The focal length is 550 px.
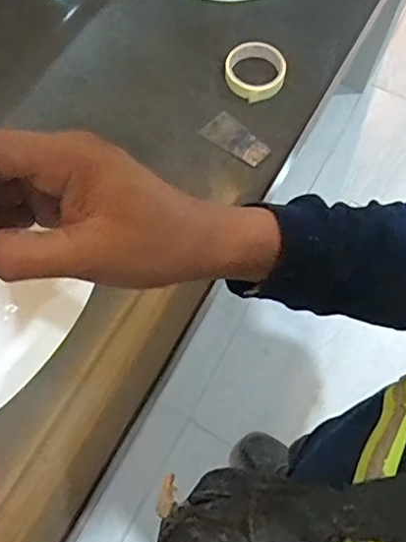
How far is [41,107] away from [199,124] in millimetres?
235

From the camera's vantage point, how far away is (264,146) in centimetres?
77.4

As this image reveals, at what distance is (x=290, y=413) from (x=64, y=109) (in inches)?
39.80

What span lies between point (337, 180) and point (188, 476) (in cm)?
99.8

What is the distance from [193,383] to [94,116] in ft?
2.779

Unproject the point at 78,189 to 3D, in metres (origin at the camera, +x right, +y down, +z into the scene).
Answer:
(-0.057, -0.038, 0.247)

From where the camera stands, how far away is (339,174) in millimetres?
1792

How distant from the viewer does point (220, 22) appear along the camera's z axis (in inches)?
33.65

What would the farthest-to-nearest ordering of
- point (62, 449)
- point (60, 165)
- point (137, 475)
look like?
point (137, 475), point (62, 449), point (60, 165)

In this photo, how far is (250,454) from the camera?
4.641 ft

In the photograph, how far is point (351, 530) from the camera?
28.7 centimetres

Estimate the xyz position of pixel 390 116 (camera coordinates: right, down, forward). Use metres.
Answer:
(0.637, -0.523, 1.779)

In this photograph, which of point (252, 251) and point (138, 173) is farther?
point (252, 251)

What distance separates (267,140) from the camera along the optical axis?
0.787m

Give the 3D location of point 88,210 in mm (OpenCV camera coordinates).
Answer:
(-52, -28, 251)

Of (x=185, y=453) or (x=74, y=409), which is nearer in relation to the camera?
(x=74, y=409)

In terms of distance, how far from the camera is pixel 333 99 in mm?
1793

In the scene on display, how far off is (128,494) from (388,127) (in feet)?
4.412

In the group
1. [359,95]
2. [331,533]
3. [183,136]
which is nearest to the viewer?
[331,533]

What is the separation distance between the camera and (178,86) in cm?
81.3

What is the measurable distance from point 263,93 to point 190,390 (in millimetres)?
874

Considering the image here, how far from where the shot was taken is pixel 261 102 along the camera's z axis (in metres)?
0.793

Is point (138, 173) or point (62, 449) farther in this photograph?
point (62, 449)
